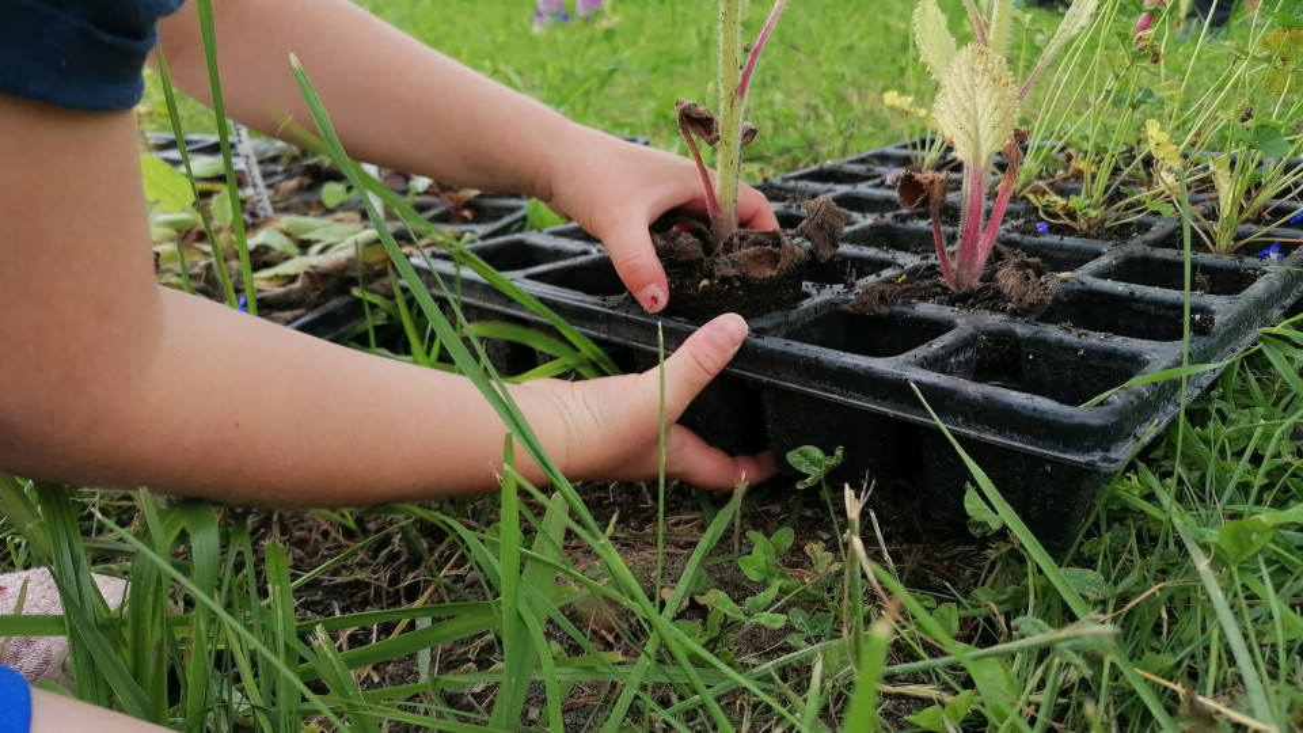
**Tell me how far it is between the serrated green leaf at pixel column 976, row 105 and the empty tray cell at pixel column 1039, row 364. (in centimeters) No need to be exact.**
8 cm

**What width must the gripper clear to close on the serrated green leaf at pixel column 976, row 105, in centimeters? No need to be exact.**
2 cm

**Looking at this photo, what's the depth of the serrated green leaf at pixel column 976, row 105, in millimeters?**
429 mm

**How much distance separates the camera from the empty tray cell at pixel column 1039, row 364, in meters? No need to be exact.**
0.43 m

